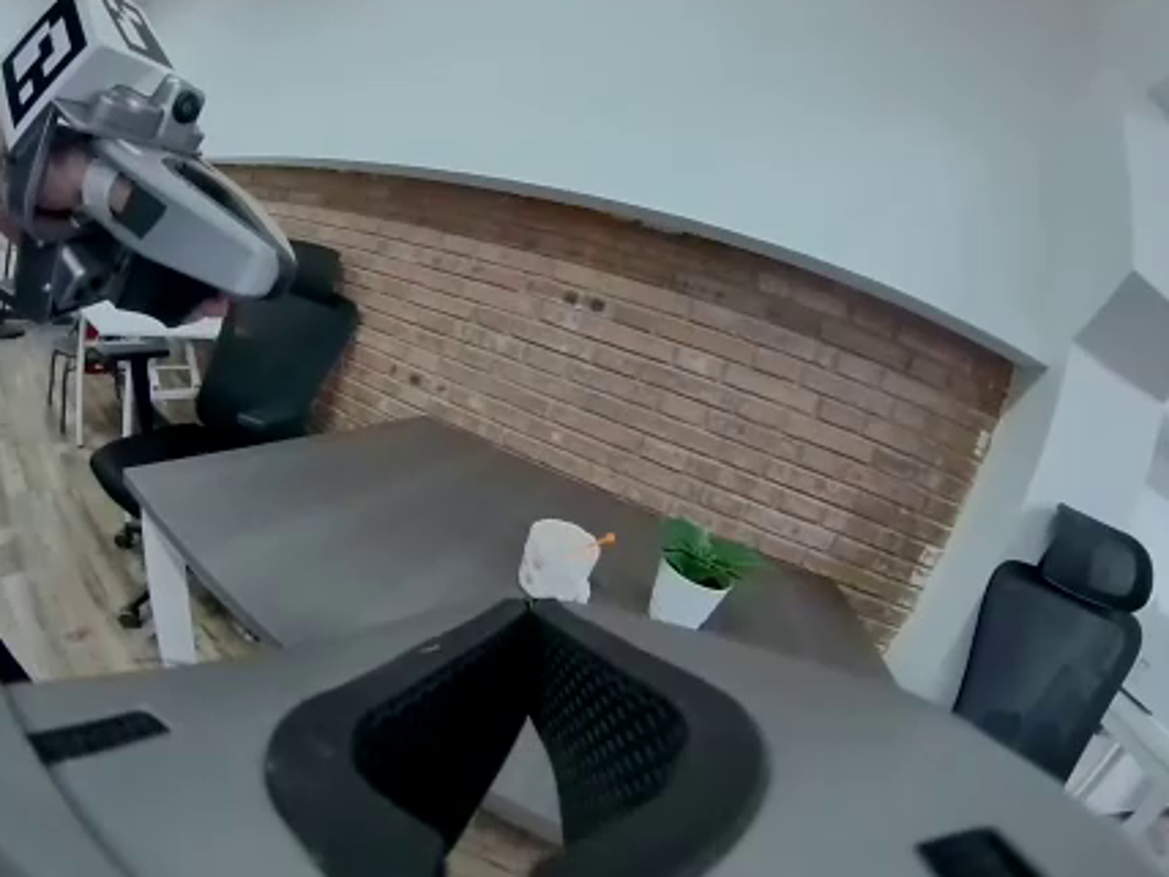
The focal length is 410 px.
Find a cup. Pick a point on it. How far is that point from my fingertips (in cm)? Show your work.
Where the fingertips would meet: pixel (516, 592), depth ≈ 10.7 cm
Cup: pixel (561, 561), depth ≈ 52.0 cm
Forward = object depth − fingertip depth = 52.0 − 10.7 = 41.3 cm
Right of the fingertips ≈ 3.2 cm
Down from the fingertips ≈ 16.2 cm
Straight-line distance = √(forward² + right² + down²) = √(41.3² + 3.2² + 16.2²) = 44.5 cm
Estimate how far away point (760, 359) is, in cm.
89.9
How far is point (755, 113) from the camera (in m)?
0.731
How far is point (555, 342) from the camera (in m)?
1.056
